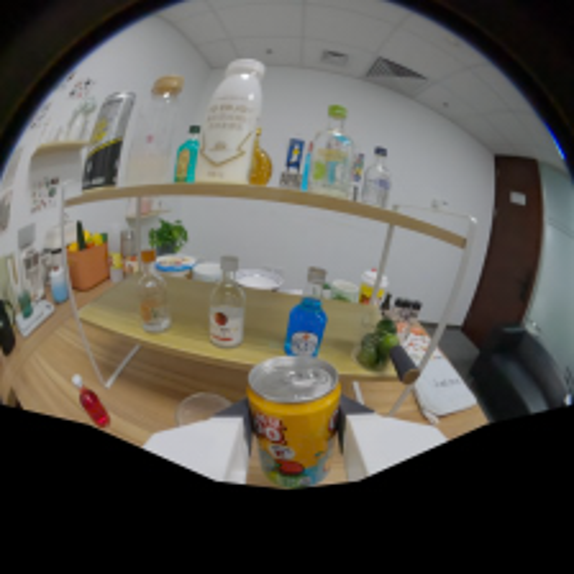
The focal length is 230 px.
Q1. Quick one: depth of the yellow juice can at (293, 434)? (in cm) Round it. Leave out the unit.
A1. 9

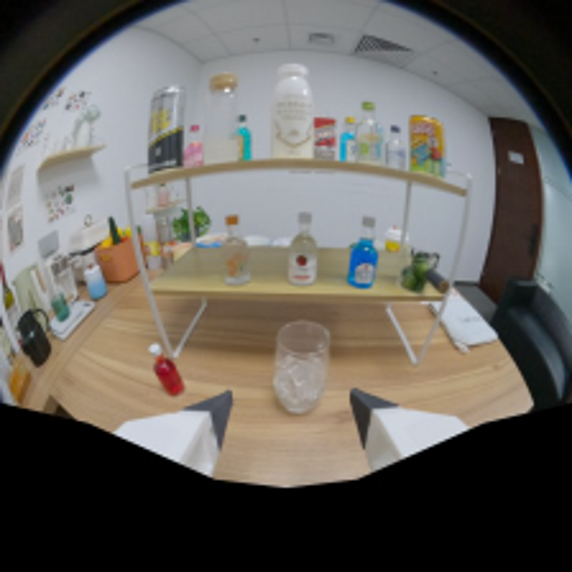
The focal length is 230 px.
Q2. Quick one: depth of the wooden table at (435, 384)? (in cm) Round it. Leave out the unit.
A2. 31

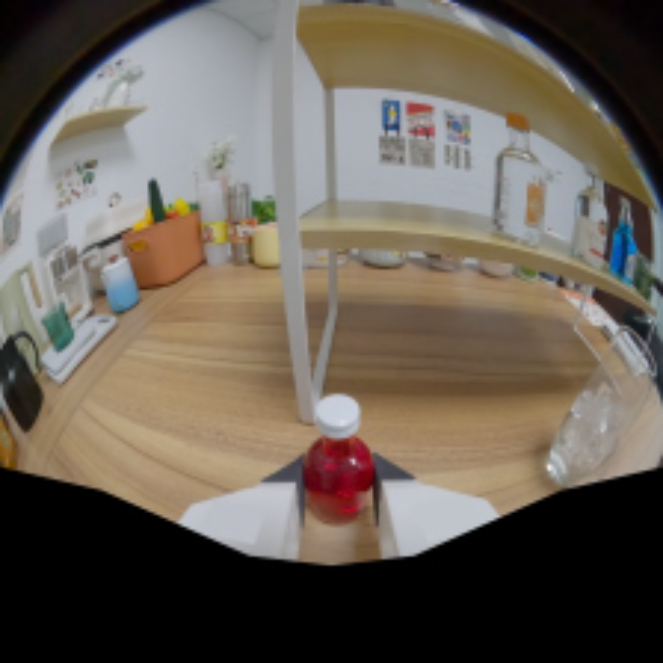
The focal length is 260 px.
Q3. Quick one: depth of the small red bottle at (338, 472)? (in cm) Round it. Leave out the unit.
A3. 11

